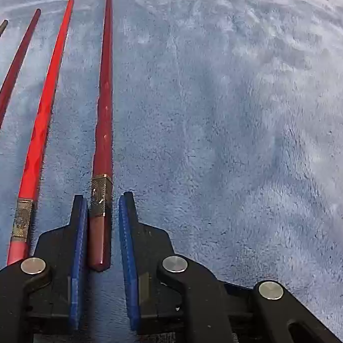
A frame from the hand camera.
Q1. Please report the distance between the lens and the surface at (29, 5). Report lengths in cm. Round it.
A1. 24cm.

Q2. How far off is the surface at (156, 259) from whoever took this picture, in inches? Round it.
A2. 3in.

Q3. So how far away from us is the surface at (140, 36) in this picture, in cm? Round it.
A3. 20cm.

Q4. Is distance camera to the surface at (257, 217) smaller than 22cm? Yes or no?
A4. Yes.

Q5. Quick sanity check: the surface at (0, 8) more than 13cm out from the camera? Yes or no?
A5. Yes.

